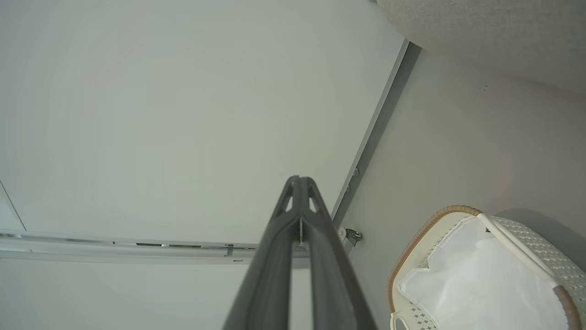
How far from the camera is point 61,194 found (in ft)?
2.275

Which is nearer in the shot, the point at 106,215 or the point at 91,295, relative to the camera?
the point at 91,295

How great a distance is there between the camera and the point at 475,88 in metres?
0.490

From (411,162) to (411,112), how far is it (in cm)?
15.5

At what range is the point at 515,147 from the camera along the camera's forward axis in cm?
40.2

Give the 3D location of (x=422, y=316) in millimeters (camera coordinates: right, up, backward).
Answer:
(268, -314, -451)

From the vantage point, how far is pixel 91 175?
2.237 feet

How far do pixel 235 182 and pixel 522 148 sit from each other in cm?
74.7

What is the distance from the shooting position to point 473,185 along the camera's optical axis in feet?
1.553

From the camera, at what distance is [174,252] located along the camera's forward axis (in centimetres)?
84.1

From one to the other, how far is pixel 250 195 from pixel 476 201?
2.176 feet

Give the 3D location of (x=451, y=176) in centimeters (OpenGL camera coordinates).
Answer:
(37.6, -2.9, -52.5)

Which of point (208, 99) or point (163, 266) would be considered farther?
point (163, 266)

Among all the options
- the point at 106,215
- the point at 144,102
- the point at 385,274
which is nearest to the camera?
the point at 144,102

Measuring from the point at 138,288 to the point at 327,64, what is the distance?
893 mm

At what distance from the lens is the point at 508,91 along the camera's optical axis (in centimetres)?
42.3

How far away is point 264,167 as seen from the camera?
785mm

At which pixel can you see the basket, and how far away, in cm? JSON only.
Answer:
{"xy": [434, 224], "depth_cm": 39.1}
